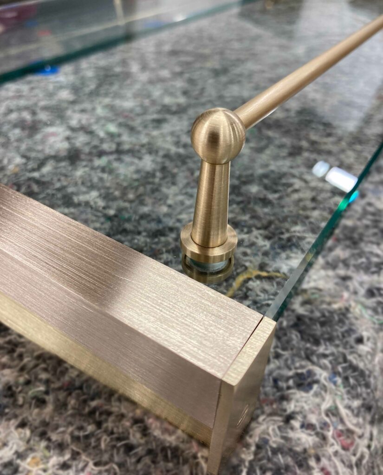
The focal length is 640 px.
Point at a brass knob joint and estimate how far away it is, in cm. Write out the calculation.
Position in the image: (212, 197)
Endpoints: (204, 281), (219, 107)
Apparent size = √((219 − 204)² + (281 − 107)²) = 175 px
True size ≈ 5.1 cm
Depth = focal length × true size ÷ apparent size = 640 × 5.1 ÷ 175 = 18.7 cm
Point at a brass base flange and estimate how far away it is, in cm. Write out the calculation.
Position in the image: (208, 251)
Endpoints: (180, 244), (235, 249)
Apparent size = √((235 − 180)² + (249 − 244)²) = 55 px
True size ≈ 1.7 cm
Depth = focal length × true size ÷ apparent size = 640 × 1.7 ÷ 55 = 19.8 cm
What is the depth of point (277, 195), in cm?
24.5
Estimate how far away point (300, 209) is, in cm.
24.0
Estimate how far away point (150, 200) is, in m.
0.236
